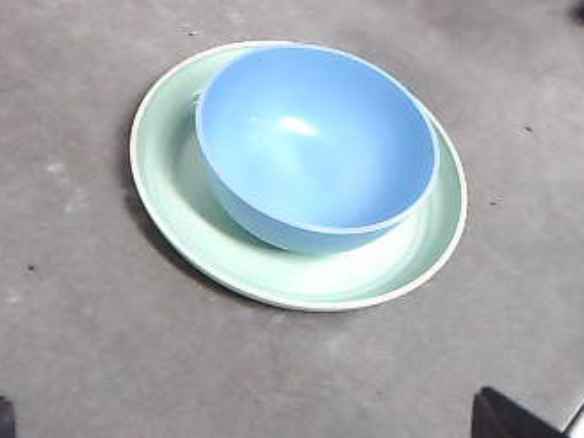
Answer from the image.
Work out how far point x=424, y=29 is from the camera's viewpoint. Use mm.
around 613mm
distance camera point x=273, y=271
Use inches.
around 17.6in
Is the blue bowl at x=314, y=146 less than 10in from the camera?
no
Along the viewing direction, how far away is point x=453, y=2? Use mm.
around 641mm
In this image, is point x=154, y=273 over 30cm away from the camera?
yes
